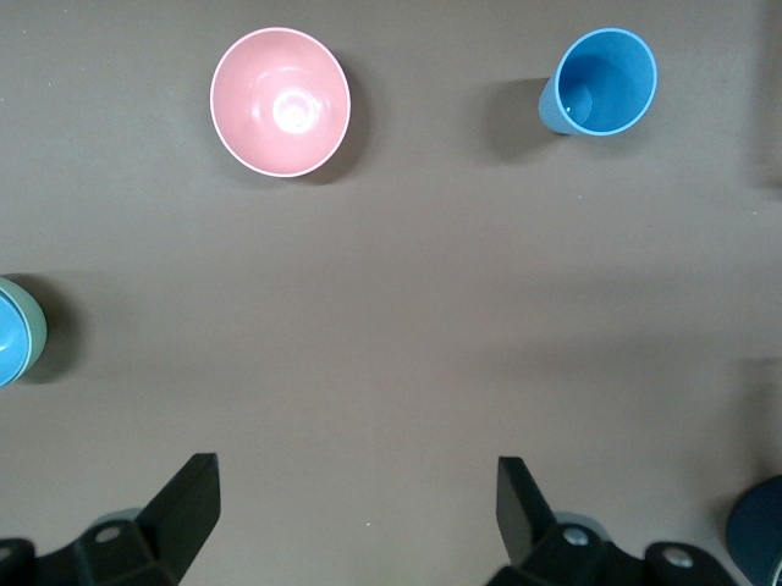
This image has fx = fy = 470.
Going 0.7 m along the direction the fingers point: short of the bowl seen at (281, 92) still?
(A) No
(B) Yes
A
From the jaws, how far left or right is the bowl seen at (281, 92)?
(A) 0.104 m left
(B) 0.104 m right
A
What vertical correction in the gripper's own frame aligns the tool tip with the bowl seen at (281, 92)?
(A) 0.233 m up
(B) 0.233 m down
A
